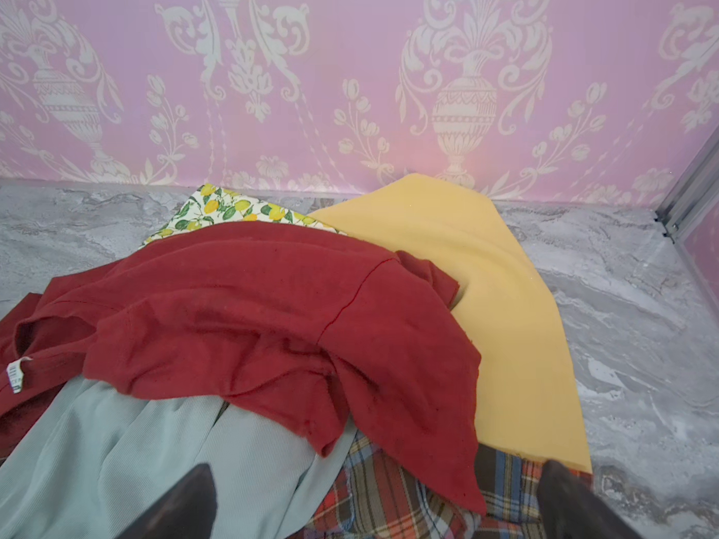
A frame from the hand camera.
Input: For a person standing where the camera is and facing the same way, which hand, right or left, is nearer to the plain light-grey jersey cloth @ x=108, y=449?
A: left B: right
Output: A
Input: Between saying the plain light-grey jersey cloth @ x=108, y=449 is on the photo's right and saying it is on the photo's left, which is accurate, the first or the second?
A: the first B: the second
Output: B
